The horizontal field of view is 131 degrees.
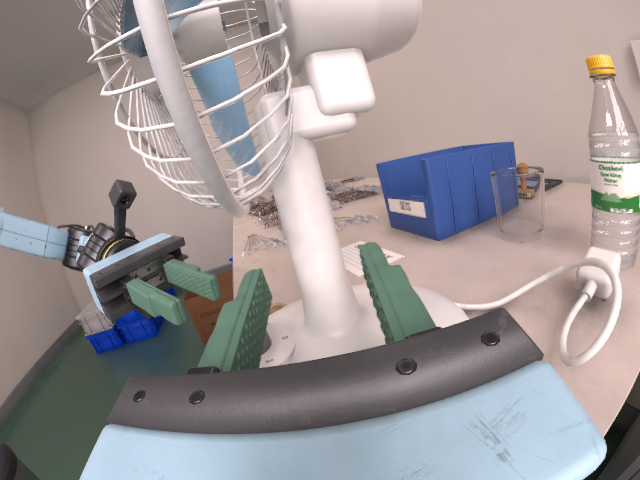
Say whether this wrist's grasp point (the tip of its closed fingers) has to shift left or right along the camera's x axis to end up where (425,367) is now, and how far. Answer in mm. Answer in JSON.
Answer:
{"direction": "right", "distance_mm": 26}

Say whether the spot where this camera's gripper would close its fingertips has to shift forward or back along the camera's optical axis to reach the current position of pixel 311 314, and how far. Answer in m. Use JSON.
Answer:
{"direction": "forward", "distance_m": 0.033}

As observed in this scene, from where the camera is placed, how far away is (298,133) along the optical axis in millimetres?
154

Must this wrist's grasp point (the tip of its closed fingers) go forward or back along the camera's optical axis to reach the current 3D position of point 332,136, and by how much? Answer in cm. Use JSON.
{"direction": "forward", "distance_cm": 1.8}

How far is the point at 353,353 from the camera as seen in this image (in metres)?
0.062

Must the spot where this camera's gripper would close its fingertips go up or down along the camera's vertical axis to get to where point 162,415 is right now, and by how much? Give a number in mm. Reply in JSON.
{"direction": "down", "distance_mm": 26}

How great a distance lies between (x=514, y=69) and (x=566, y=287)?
0.706 metres

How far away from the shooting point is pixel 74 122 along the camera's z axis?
2.063m

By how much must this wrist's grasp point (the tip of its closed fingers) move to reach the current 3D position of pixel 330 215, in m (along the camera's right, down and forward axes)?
(0.010, -0.033, 0.023)

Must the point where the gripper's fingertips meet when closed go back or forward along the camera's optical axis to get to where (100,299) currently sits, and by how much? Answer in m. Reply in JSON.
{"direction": "forward", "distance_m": 0.049}

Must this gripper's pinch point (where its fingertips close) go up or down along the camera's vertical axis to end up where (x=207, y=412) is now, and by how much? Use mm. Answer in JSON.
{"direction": "down", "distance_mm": 22}

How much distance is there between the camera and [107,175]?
233.2cm

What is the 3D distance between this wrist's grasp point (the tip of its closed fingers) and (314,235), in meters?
0.026

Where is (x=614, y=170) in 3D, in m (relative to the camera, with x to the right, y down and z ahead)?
(0.273, -0.064, 0.150)

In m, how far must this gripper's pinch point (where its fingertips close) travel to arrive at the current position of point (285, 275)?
0.281

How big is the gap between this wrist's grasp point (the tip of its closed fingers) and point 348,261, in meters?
0.269

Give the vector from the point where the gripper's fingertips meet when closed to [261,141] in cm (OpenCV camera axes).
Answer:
(-3.2, -7.7, 0.8)

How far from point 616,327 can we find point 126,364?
2227 mm

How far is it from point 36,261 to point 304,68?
339.5 cm

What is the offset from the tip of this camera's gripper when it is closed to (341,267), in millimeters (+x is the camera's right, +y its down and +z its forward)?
(17, 0, 30)
